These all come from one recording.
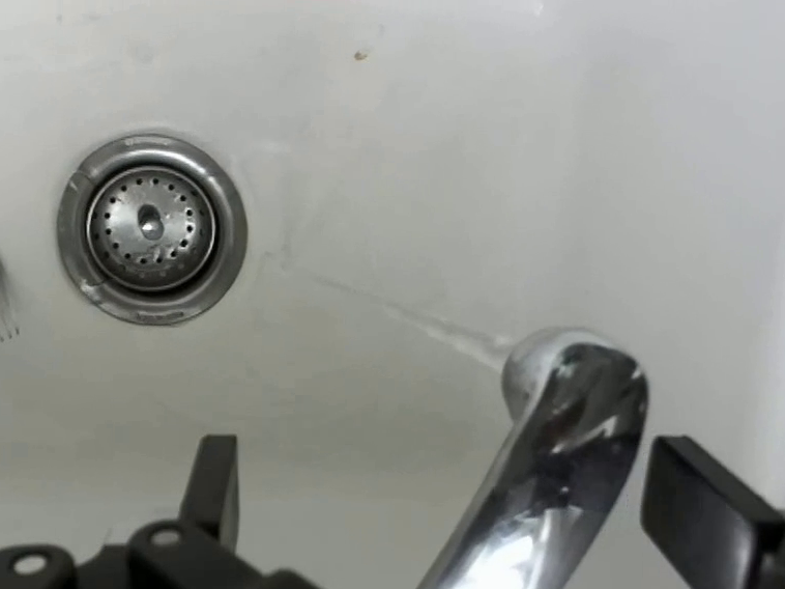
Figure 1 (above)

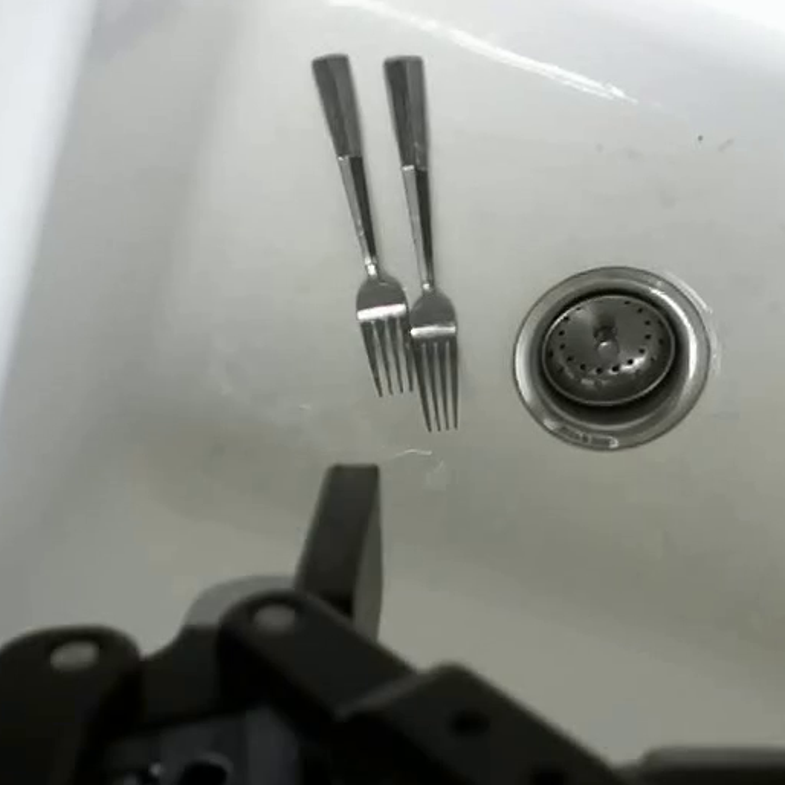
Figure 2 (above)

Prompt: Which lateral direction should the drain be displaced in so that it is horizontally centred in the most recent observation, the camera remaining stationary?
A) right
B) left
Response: B

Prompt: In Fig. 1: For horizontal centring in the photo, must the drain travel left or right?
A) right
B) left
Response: A

